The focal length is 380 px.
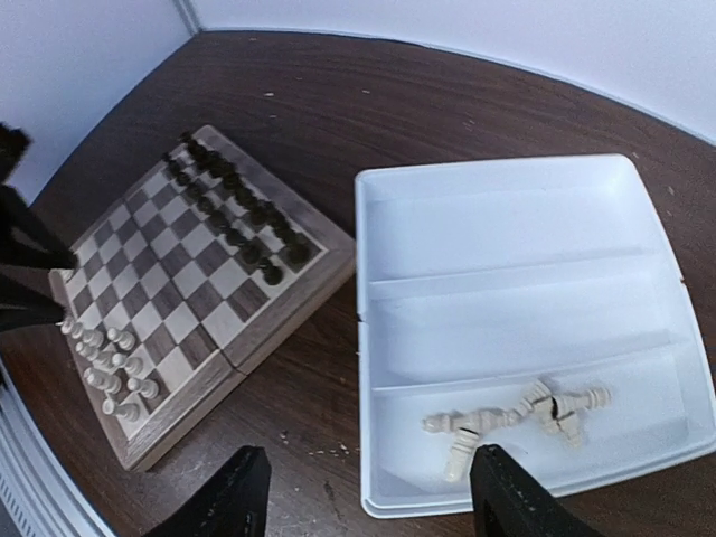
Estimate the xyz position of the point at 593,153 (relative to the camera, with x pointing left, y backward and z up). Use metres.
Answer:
(-0.256, -0.357, 0.124)

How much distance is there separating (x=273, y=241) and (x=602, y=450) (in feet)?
1.059

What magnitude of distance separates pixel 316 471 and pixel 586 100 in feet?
1.677

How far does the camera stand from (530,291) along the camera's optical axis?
0.965 feet

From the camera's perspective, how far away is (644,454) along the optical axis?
212 mm

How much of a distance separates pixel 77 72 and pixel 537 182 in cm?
80.1

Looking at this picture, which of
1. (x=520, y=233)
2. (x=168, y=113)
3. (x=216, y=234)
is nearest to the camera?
(x=520, y=233)

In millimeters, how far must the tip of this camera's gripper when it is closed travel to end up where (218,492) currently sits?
42

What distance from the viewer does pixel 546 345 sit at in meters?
0.271

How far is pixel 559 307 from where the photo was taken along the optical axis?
0.283 metres

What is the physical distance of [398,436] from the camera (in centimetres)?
25.6

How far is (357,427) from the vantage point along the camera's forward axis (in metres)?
0.269

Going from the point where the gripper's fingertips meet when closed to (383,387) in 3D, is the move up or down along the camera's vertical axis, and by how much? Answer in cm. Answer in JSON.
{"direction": "down", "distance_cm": 3.3}

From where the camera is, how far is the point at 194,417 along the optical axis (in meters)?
0.274

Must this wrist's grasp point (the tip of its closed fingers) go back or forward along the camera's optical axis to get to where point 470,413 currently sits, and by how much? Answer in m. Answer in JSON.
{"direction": "forward", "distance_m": 0.160}

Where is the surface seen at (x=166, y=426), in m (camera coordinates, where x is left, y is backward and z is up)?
(0.160, -0.261, -0.131)

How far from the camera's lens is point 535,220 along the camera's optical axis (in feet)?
1.060

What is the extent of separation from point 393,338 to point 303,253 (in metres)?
0.100

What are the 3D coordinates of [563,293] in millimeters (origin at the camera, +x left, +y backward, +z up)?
(-167, -287, -23)

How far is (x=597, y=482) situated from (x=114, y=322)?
16.77 inches

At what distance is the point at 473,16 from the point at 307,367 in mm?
492

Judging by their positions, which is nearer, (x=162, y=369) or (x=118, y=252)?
(x=162, y=369)

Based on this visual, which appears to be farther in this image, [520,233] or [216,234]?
[216,234]

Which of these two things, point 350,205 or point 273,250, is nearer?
point 273,250

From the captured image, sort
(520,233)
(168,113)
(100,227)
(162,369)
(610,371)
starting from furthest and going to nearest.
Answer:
(168,113) → (100,227) → (520,233) → (162,369) → (610,371)

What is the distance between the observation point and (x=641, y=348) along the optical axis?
0.252 meters

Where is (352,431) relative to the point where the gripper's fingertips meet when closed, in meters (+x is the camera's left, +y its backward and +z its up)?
(0.010, -0.176, -0.070)
